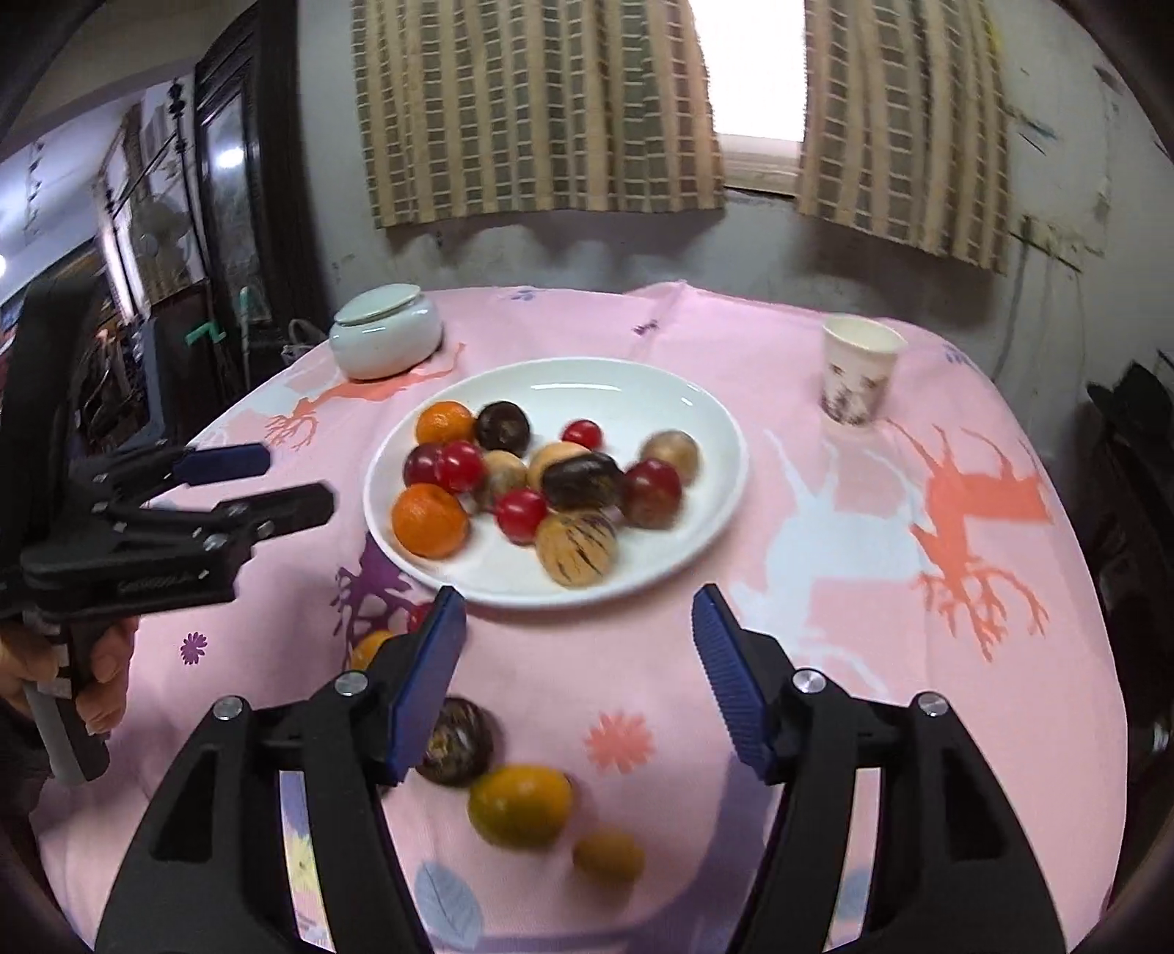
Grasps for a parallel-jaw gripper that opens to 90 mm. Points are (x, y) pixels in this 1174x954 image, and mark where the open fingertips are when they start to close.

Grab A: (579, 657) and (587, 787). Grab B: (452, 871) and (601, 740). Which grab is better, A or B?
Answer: B

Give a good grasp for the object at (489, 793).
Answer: [[495, 870], [557, 748]]

